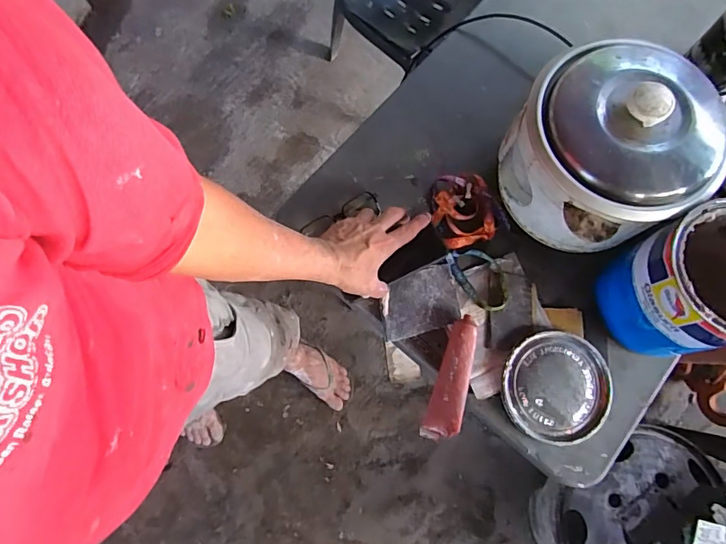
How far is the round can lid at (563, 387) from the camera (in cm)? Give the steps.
Edge pixels: (557, 331), (557, 444)
True span ≈ 15.8 cm
Span in the image = 444 − 331 = 113 px
Focal length ≈ 470 px
Depth = focal length × true span / span in the image = 470 × 15.8 / 113 = 65.7 cm
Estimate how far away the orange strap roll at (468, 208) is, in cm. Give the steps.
Edge pixels: (442, 176), (482, 242)
True span ≈ 11.8 cm
Span in the image = √((482 − 442)² + (242 − 176)²) = 77 px
Depth = focal length × true span / span in the image = 470 × 11.8 / 77 = 72.0 cm
